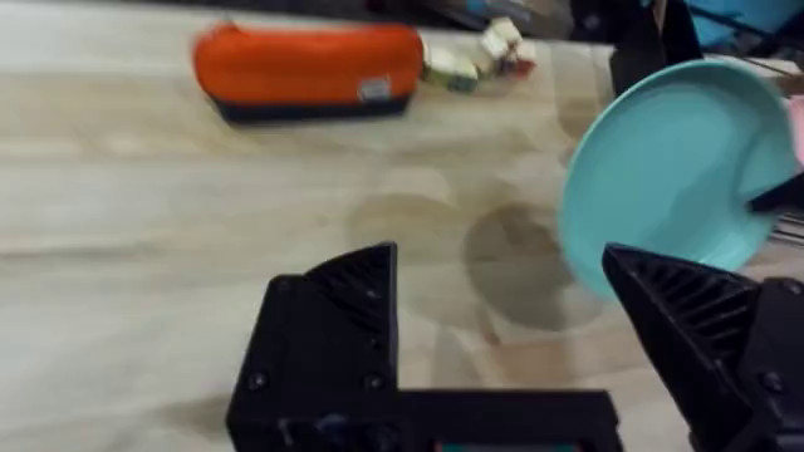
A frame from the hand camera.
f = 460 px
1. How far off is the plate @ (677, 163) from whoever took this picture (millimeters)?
330 mm
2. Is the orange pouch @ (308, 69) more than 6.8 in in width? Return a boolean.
false
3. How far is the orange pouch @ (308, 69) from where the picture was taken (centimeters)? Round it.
44 cm
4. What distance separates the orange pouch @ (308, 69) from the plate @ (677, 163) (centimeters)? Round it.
33 cm
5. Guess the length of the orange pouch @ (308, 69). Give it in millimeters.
231 mm
